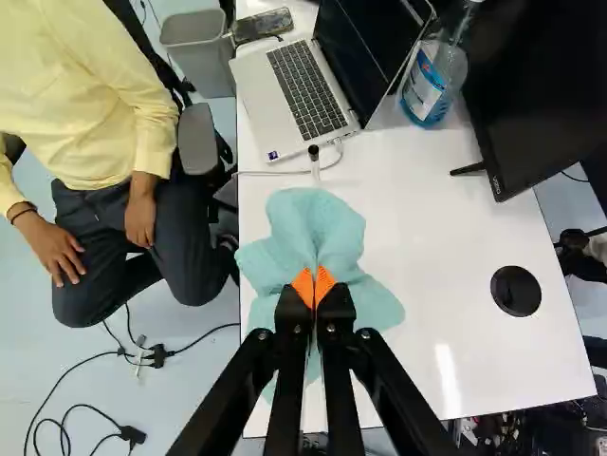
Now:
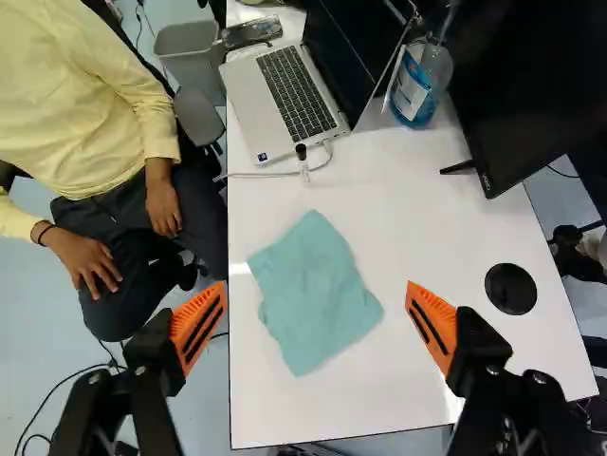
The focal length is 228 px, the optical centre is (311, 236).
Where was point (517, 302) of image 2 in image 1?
[521, 303]
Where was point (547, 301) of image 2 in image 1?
[550, 302]
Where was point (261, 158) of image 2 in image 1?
[271, 156]
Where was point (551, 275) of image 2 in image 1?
[555, 276]
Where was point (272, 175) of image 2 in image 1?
[282, 173]
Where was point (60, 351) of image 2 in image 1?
[69, 339]
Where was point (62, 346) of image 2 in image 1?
[71, 334]
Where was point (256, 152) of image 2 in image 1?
[266, 150]
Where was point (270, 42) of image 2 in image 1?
[281, 36]
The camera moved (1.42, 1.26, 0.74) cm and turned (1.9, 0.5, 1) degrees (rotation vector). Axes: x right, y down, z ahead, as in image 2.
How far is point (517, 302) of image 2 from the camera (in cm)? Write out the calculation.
Same point in image 1: (521, 303)
Lens distortion: small
Without the rotation = (521, 303) rotated by (-1.9, -0.5, -1) degrees = (521, 307)
Disparity in y = 307 − 302 = 5 px, too small to triangulate
Estimated depth ≈ 38.8 cm
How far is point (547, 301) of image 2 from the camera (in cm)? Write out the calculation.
Same point in image 1: (550, 302)
Lens distortion: too large to triangulate
Estimated depth ≈ 38.7 cm
